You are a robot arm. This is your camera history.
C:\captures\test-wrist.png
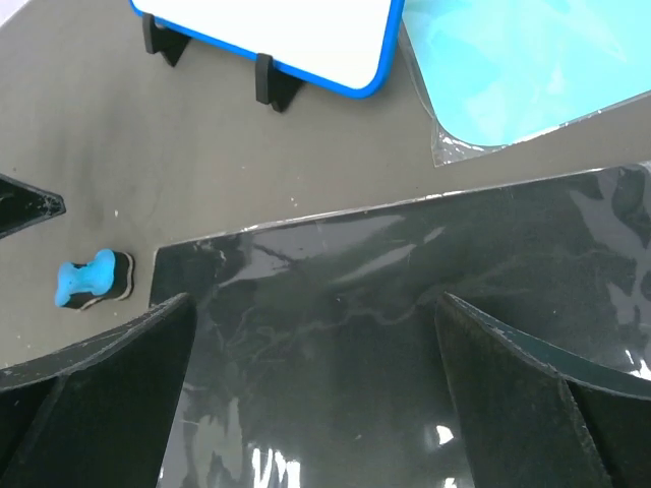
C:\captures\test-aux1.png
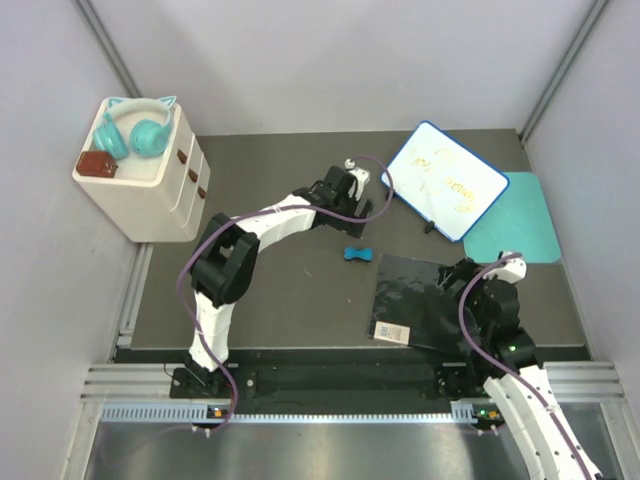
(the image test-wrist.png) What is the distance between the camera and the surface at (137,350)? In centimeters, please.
10.3 centimeters.
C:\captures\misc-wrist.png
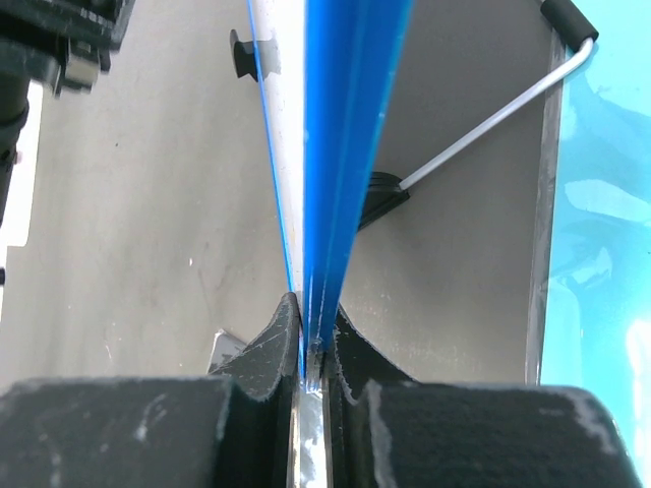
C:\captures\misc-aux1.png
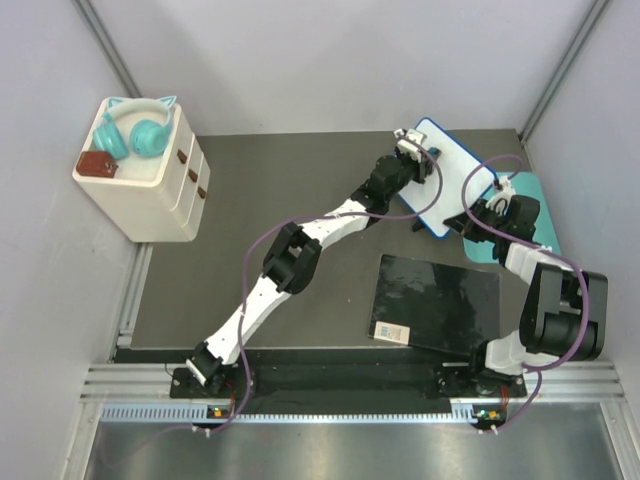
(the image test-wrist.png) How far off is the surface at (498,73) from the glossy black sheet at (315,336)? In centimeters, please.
17.9 centimeters.
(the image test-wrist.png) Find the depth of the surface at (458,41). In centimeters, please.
23.4 centimeters.
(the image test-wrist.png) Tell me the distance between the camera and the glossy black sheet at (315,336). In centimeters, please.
23.0 centimeters.
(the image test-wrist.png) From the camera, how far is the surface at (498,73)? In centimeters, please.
21.9 centimeters.
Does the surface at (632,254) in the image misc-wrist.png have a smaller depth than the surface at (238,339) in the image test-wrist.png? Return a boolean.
True
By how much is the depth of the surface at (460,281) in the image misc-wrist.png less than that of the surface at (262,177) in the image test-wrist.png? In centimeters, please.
8.2 centimeters.
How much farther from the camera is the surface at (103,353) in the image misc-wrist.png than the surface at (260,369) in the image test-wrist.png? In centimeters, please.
19.8 centimeters.
